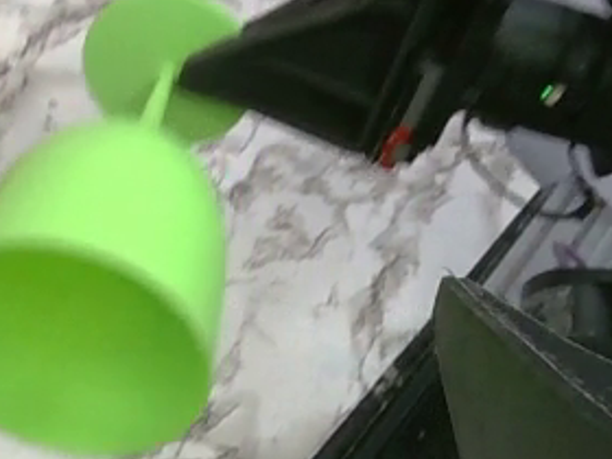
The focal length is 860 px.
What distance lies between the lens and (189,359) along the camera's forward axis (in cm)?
23.5

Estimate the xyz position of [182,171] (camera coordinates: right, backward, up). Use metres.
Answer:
(-0.038, -0.260, 0.018)

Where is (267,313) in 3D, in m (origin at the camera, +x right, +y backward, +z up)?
(-0.026, -0.556, -0.054)

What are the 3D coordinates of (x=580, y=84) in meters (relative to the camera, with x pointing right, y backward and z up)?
(0.108, -0.348, 0.058)

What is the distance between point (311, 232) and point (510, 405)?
0.498m

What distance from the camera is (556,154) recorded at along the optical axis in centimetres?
83.8

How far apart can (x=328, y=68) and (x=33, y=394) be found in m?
0.171

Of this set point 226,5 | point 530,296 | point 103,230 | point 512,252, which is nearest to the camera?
point 103,230

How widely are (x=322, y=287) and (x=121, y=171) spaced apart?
14.34 inches

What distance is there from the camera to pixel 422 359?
2.022 ft

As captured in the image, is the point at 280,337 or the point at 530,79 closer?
the point at 530,79

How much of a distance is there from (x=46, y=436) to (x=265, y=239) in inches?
13.40

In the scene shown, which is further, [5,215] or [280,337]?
[280,337]

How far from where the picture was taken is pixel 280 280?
575 mm

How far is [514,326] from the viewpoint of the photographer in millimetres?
121

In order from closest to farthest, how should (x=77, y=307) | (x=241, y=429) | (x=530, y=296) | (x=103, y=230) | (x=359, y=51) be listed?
(x=103, y=230)
(x=77, y=307)
(x=359, y=51)
(x=241, y=429)
(x=530, y=296)

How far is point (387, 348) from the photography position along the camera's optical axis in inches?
23.71

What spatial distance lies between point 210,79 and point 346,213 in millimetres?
306

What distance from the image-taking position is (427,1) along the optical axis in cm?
31.8

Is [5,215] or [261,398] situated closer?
[5,215]

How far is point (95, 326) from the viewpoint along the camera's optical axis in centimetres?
24.6

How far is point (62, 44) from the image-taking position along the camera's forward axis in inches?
22.01

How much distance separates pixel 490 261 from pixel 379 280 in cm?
12.8
